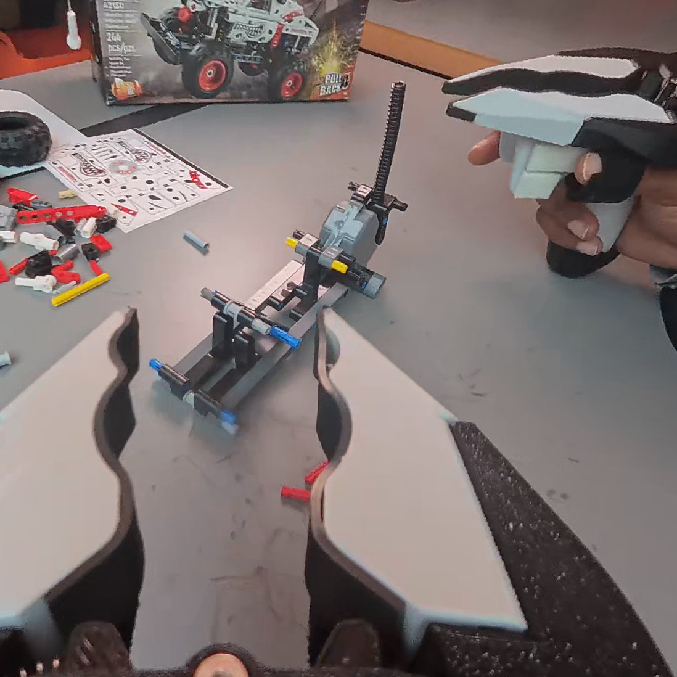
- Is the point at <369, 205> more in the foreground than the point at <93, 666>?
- nope
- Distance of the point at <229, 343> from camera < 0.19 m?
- nope
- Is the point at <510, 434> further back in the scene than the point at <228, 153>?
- nope
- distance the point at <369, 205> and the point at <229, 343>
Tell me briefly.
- ~0.132 m
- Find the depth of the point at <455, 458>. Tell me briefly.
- Somewhere near 0.091 m.
